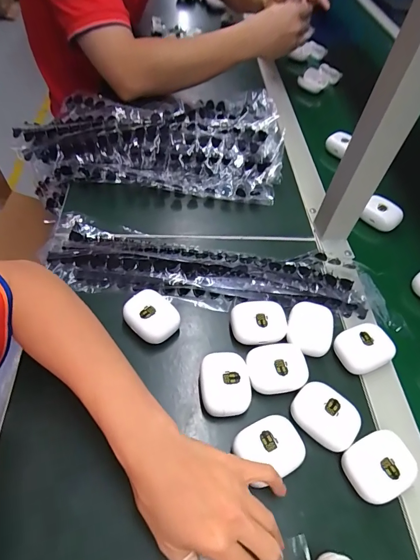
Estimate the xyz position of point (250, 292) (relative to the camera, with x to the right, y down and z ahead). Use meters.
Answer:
(0.047, 0.015, 0.405)

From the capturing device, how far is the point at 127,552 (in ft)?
0.870

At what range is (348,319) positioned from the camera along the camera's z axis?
16.13 inches

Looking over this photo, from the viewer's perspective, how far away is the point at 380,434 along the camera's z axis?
0.313 meters

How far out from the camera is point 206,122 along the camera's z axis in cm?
54.0

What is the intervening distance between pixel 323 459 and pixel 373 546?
6.9cm

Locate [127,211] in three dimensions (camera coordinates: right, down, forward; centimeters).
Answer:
(-12.3, -10.2, 51.9)

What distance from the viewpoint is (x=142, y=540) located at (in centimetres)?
26.9

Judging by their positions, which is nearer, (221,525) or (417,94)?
(221,525)

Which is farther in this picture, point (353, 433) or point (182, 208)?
point (182, 208)

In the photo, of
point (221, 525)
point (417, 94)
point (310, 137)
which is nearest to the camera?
point (221, 525)

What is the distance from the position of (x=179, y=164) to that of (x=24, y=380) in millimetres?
369

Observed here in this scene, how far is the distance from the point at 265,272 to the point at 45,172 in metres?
0.401

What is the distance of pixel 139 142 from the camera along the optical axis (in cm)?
51.7

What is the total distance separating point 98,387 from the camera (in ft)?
0.882

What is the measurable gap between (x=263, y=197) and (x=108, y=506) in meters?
0.418

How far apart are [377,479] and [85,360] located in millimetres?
261

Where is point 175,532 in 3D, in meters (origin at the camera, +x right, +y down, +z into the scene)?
(-0.022, 0.164, 0.226)

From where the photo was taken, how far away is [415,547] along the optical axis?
0.275m

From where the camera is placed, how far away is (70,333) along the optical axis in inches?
11.52

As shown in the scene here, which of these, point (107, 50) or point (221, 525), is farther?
point (107, 50)

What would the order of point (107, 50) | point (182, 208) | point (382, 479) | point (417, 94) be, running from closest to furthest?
point (382, 479) → point (417, 94) → point (182, 208) → point (107, 50)

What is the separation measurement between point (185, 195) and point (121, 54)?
15.59 inches
